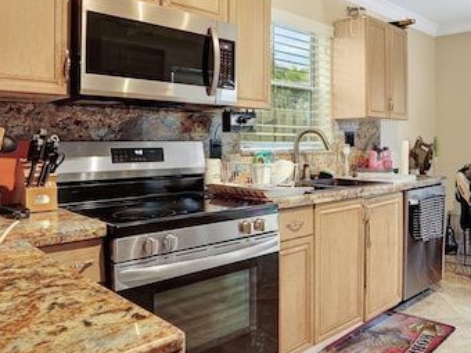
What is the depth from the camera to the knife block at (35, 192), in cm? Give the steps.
Opposite edges: (29, 164), (29, 213)
Actual size across the line of sight: about 19.6 cm
Size in pixels = 213 - 164 = 49 px
Focal length: about 430 px
Distance = focal length * actual size / size in pixels = 430 * 19.6 / 49 = 172.0 cm
